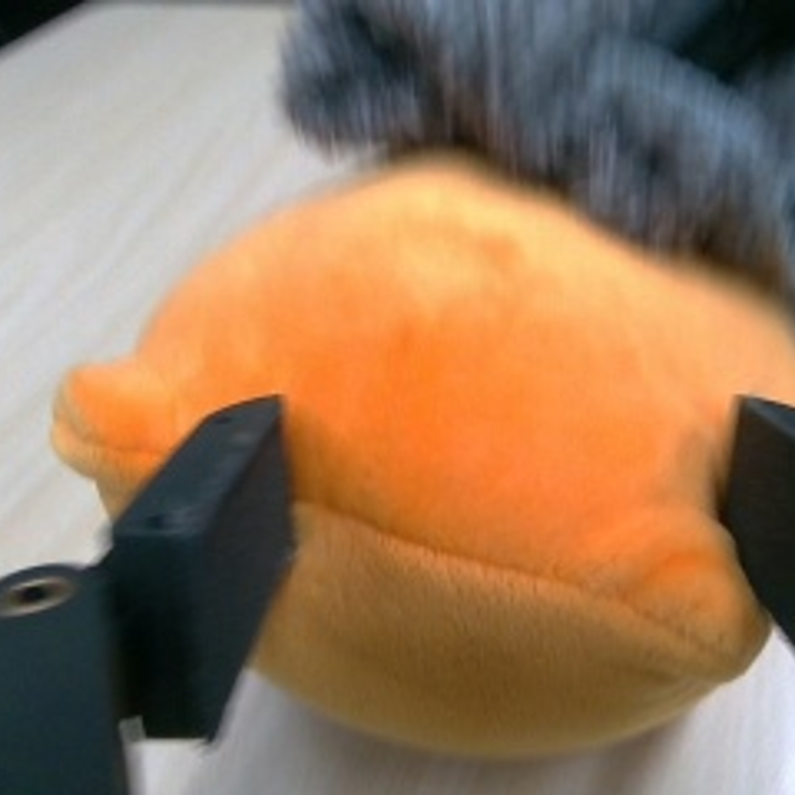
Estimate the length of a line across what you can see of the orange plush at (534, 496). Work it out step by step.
Real size: about 8.8 cm
Edge pixels: (150, 327), (751, 592)
Size in the image = sqrt((751 - 150)^2 + (592 - 327)^2) = 657 px
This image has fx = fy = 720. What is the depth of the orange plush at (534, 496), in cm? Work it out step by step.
Depth = focal length * real size / size in the image = 720 * 8.8 / 657 = 9.6 cm
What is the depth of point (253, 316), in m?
0.097
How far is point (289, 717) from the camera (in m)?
0.161
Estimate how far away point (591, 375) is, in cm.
9.1
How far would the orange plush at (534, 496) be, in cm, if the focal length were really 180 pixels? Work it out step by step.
Depth = focal length * real size / size in the image = 180 * 8.8 / 657 = 2.4 cm
